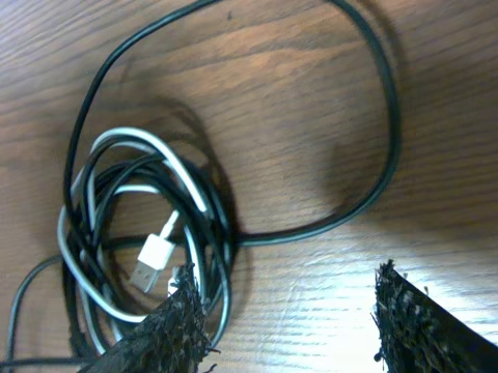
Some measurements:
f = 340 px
**Question:** How far ahead along the tool axis is the plug at (155,254) from the TCP in meters?
**Answer:** about 0.065 m

**Question:** Check: the plug at (155,254) lies to the left of the end effector? (yes/no)
**Answer:** yes

